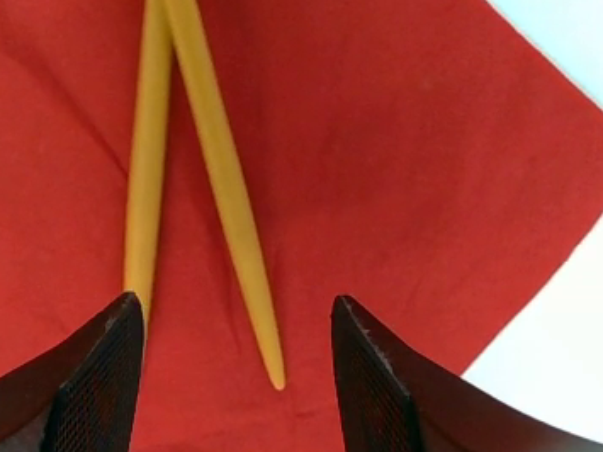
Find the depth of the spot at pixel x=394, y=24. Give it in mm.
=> 180
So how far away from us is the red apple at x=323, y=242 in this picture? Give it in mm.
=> Not in this picture
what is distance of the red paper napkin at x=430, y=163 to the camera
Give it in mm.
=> 196
